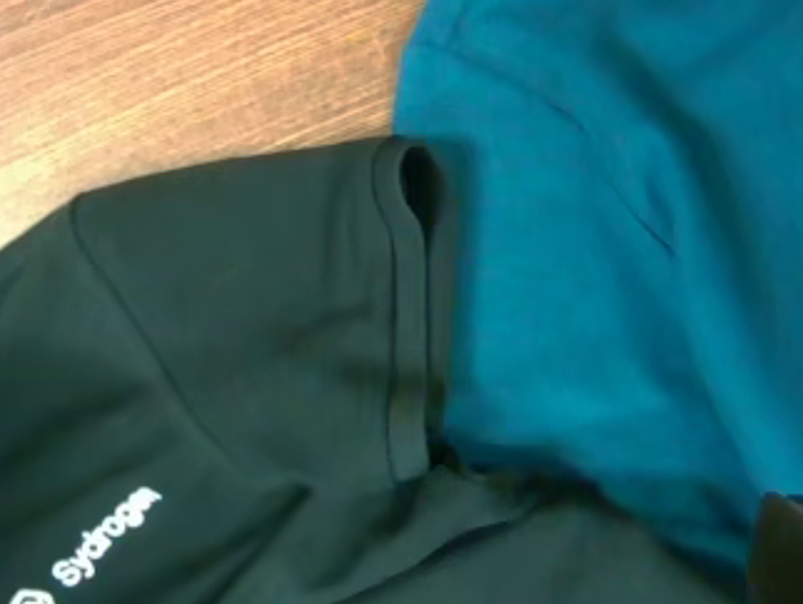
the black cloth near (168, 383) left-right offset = left: 9 cm
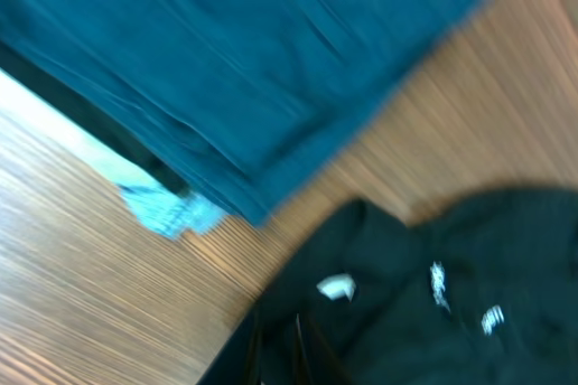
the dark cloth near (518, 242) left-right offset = right: 24 cm
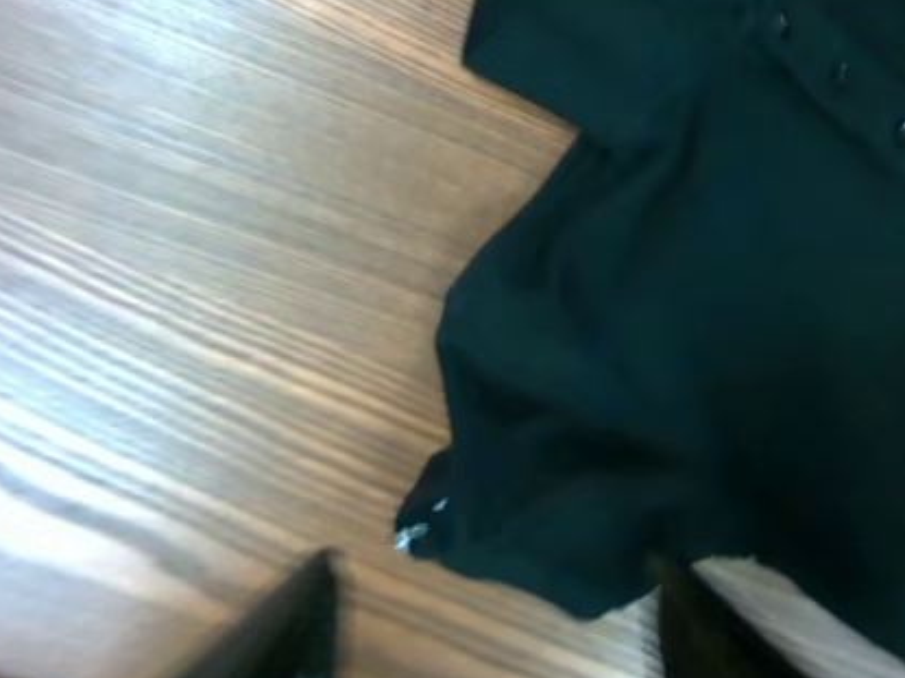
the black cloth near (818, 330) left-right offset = right: 15 cm
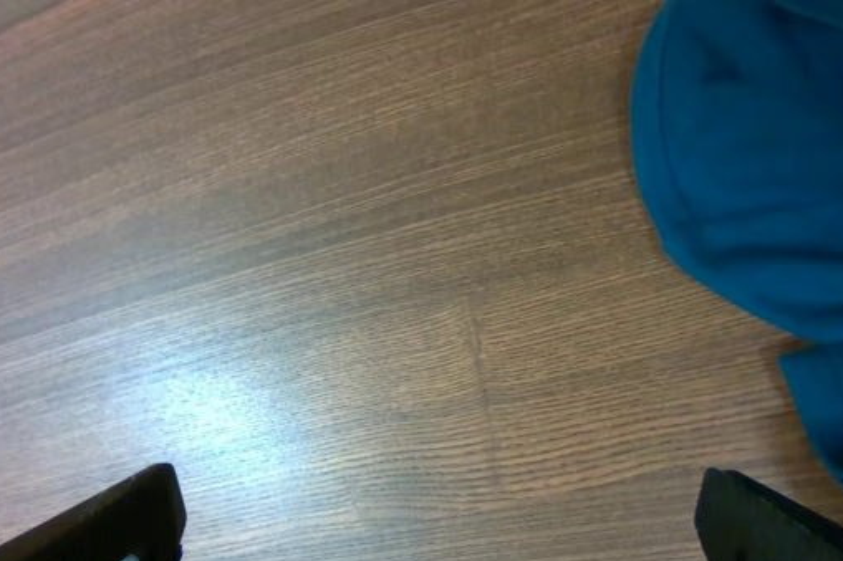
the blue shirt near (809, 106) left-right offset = right: 15 cm
